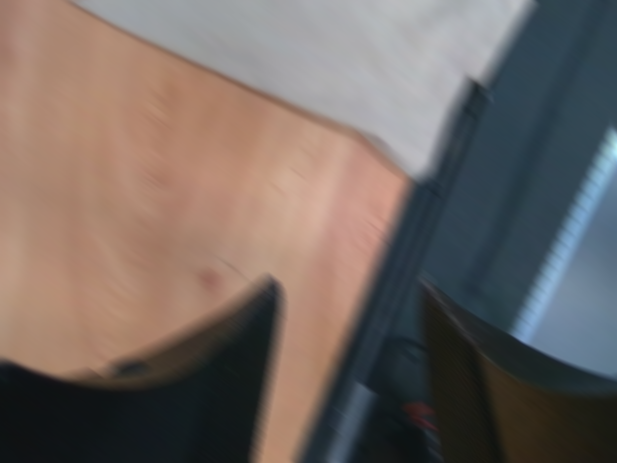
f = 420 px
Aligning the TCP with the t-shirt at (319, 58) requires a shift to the left.
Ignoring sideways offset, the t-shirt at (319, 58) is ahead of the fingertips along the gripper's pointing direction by 182 mm.
